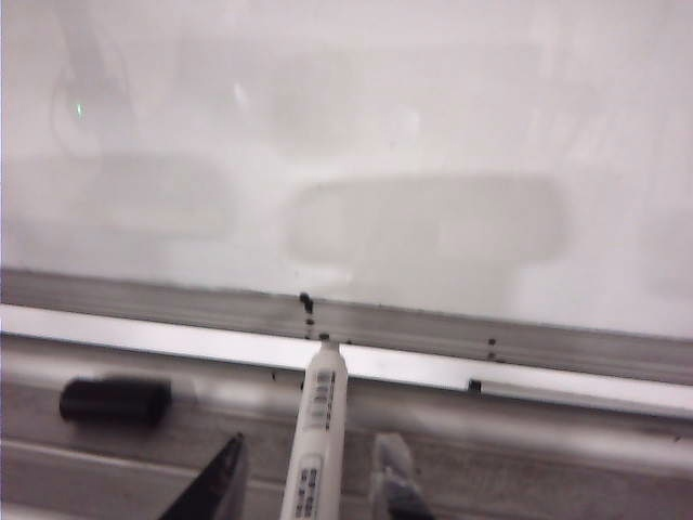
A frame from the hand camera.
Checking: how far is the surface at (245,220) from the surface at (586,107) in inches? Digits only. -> 4.0
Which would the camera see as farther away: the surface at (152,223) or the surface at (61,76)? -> surface at (152,223)
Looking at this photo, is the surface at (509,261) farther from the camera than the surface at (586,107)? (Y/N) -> Y
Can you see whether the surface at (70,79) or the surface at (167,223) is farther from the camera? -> surface at (167,223)
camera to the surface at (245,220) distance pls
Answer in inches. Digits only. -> 6.1
